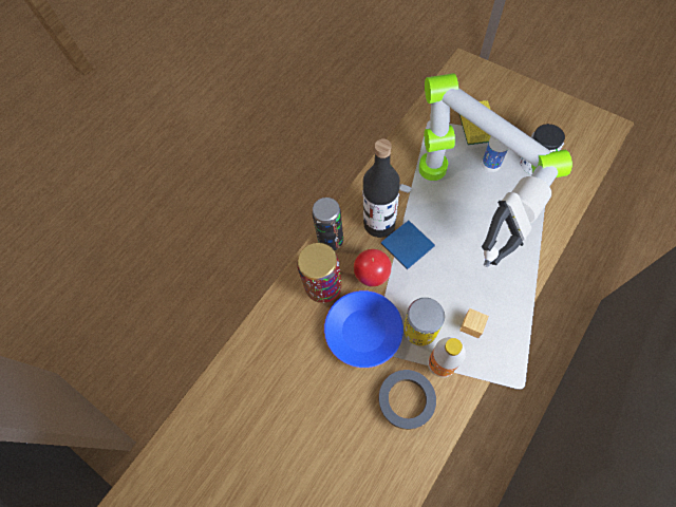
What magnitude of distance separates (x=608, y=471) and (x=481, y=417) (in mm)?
759

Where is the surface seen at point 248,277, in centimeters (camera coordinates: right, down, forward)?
(-39.4, 10.5, 208.9)

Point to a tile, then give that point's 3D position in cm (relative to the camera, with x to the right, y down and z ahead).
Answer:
[408,244], at (16.3, -2.1, 109.9)

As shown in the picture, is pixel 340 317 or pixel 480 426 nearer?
pixel 340 317

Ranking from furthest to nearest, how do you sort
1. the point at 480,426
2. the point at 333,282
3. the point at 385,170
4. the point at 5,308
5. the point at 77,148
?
the point at 77,148 > the point at 5,308 > the point at 480,426 > the point at 333,282 > the point at 385,170

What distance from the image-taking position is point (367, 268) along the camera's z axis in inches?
39.81

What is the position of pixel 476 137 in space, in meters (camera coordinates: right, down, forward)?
(0.350, -0.291, 1.191)

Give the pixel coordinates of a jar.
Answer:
(319, 271)

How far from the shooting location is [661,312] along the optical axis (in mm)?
1285

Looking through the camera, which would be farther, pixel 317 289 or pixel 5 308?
pixel 5 308

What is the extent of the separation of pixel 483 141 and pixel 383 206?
397 millimetres

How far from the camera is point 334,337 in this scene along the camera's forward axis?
101.3 cm

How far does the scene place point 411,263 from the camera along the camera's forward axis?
1079 mm

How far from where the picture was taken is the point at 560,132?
3.533 ft

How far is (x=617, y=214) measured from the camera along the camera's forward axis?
2.112 m

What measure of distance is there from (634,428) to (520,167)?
65.1cm

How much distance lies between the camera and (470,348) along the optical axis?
1.001 meters

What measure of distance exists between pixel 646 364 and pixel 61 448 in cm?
195.1

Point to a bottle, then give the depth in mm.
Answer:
(493,155), 1121 mm

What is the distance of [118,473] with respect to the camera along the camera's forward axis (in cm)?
178.5

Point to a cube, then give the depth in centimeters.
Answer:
(474, 323), 98.0 centimeters
